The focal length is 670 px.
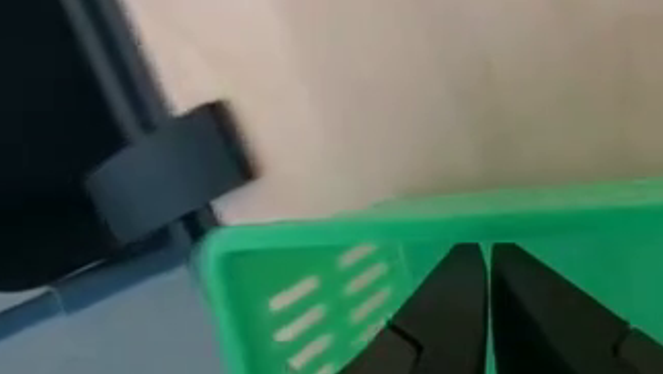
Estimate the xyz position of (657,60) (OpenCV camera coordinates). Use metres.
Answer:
(0.070, -0.027, 0.134)

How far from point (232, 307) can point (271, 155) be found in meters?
0.070

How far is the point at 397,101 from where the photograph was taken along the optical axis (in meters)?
0.166

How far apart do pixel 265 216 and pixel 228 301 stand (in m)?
0.073

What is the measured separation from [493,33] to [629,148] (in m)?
0.041

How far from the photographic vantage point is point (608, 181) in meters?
0.146

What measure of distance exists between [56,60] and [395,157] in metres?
0.112

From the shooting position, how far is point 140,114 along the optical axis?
0.657ft

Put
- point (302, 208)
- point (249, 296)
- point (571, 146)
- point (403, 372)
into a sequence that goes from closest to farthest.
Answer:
1. point (403, 372)
2. point (249, 296)
3. point (571, 146)
4. point (302, 208)

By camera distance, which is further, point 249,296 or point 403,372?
point 249,296

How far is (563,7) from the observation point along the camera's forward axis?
0.458ft

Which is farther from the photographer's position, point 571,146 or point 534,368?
point 571,146

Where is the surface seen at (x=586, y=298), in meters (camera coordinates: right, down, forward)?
(0.032, 0.014, 0.080)

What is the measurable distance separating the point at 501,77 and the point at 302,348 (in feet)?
0.247

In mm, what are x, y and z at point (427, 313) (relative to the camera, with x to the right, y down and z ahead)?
(11, 15, 78)

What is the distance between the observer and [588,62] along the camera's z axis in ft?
0.463

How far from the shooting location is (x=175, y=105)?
0.643 feet

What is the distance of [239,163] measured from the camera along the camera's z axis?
0.620 ft

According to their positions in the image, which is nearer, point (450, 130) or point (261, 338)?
point (261, 338)

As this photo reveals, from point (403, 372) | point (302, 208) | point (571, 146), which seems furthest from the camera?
point (302, 208)

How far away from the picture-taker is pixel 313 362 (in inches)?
5.60

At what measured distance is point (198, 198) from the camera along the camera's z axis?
195 mm

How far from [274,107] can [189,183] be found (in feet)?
0.111
